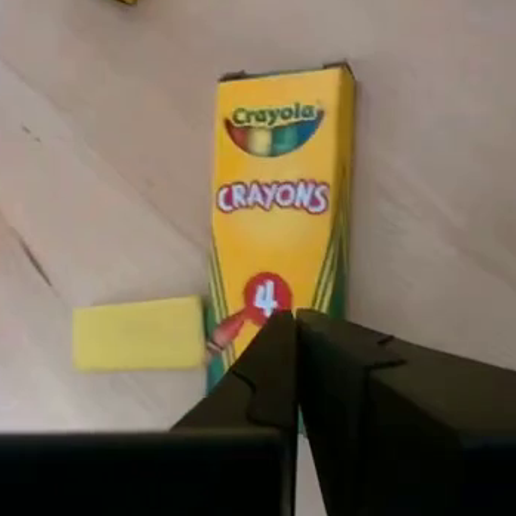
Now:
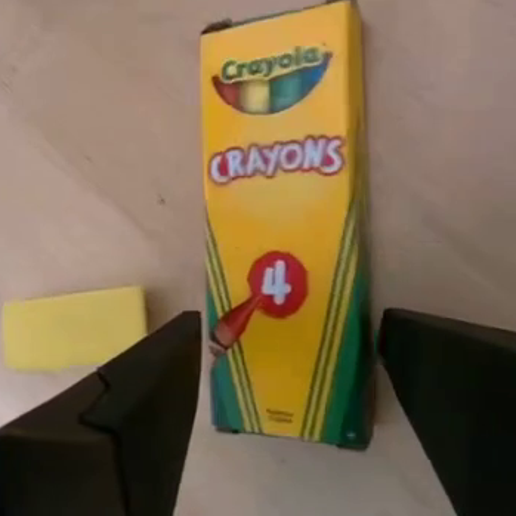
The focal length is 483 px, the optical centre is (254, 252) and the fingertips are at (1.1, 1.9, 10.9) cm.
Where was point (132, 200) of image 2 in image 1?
[187, 219]
